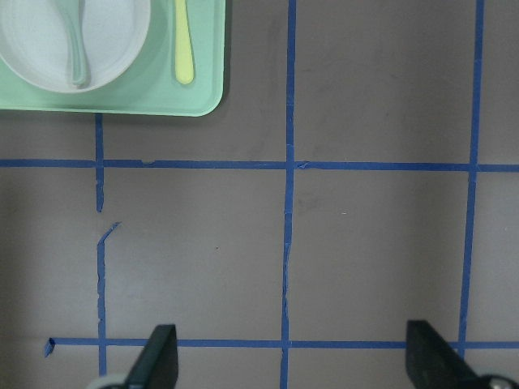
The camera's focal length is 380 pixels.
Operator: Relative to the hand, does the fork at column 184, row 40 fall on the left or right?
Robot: left
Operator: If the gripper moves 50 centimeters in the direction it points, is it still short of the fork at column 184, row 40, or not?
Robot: nope
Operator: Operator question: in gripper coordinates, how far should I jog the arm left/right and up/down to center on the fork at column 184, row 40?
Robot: 11.1 centimeters to the left / 21.9 centimeters up
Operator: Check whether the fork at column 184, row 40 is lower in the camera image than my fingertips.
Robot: nope
